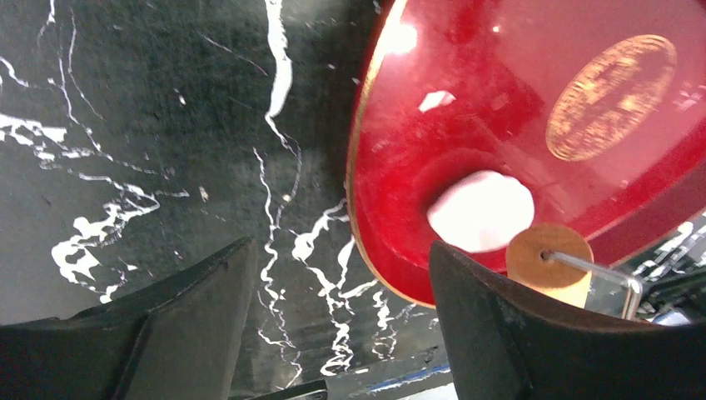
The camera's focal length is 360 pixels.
Question: vector from the fingertips to the wooden roller, camera axes (x right, y down, z forward), in millimeters?
Answer: [81, 11, -17]

Question: Report the 3D vector pointing from the gripper's fingertips to the dough. Axes: x right, y down, z forward. Units: millimeters.
Answer: [74, -13, 42]

